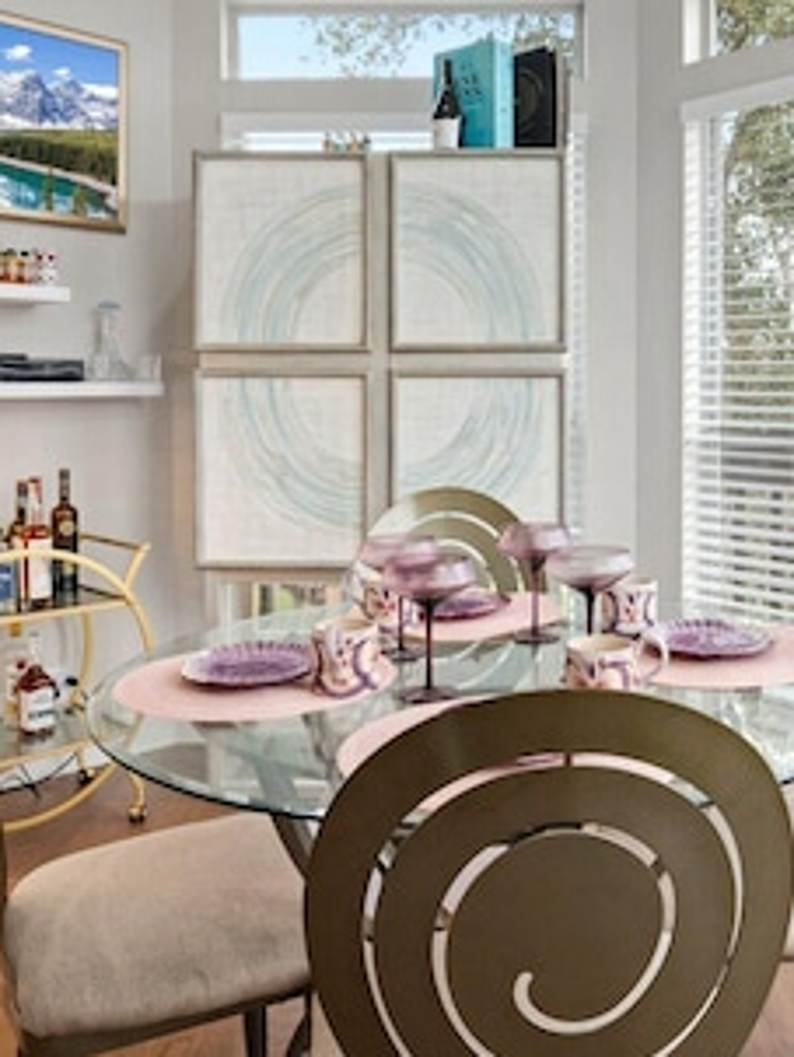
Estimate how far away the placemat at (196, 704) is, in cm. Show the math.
Endpoints: (117, 675), (339, 708)
Actual span ≈ 34.1 cm
Span in the image = √((339 − 117)² + (708 − 675)²) = 224 px
Focal length ≈ 1110 px
Distance = focal length × actual span / span in the image = 1110 × 34.1 / 224 = 169.0 cm
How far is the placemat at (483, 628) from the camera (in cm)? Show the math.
Endpoints: (422, 631), (557, 610)
Actual span ≈ 26.5 cm
Span in the image = √((557 − 422)² + (631 − 610)²) = 137 px
Distance = focal length × actual span / span in the image = 1110 × 26.5 / 137 = 214.7 cm
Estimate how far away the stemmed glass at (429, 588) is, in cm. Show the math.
Endpoints: (451, 546), (413, 702)
Actual span ≈ 25.1 cm
Span in the image = √((451 − 413)² + (702 − 546)²) = 161 px
Distance = focal length × actual span / span in the image = 1110 × 25.1 / 161 = 173.0 cm
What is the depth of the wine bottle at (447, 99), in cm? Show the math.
Endpoints: (447, 60), (447, 150)
Actual span ≈ 28.0 cm
Span in the image = 150 − 60 = 90 px
Distance = focal length × actual span / span in the image = 1110 × 28.0 / 90 = 345.3 cm
